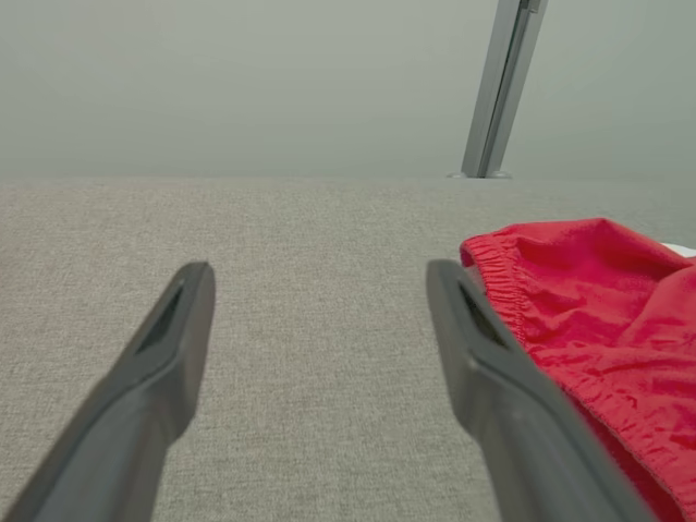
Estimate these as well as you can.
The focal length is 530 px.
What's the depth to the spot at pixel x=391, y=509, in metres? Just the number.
0.209
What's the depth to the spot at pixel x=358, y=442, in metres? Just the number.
0.230
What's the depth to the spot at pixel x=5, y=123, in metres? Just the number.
0.665
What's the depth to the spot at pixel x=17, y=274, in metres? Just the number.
0.309
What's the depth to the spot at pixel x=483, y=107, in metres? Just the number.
0.754
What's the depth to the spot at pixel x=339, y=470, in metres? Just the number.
0.220
